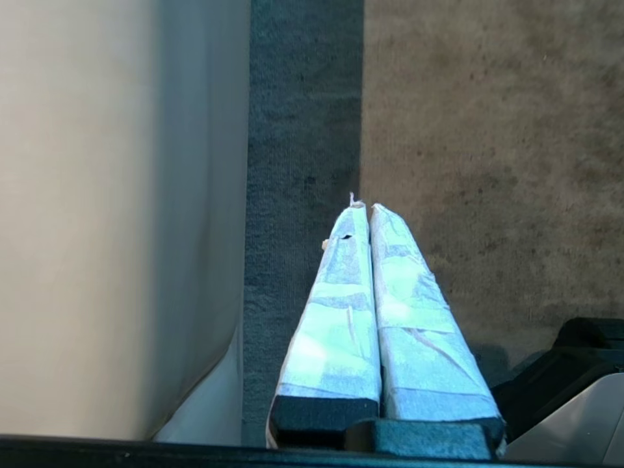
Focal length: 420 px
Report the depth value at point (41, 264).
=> Around 7.2 inches.
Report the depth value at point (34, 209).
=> Around 7.1 inches.
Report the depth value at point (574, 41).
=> Around 22.9 inches.
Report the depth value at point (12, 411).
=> Around 7.4 inches.
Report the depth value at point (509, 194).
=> Around 23.3 inches.
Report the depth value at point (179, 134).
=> Around 8.3 inches.
